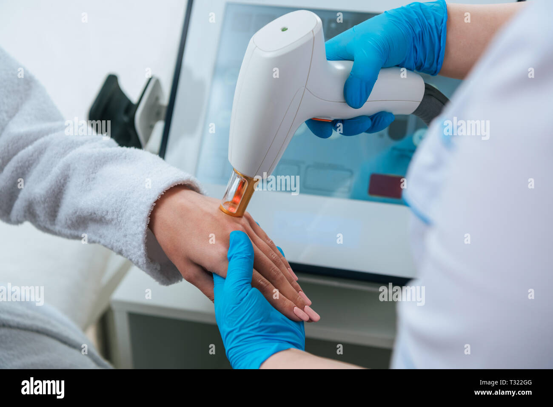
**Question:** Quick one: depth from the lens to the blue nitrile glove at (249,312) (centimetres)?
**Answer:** roughly 50.2 centimetres

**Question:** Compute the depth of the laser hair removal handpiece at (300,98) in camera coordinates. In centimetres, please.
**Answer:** roughly 47.7 centimetres

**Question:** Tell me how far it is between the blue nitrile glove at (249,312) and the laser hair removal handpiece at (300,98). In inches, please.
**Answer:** roughly 8.4 inches

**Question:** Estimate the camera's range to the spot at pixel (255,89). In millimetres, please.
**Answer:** roughly 451 millimetres

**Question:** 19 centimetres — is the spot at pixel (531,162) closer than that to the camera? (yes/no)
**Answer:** no

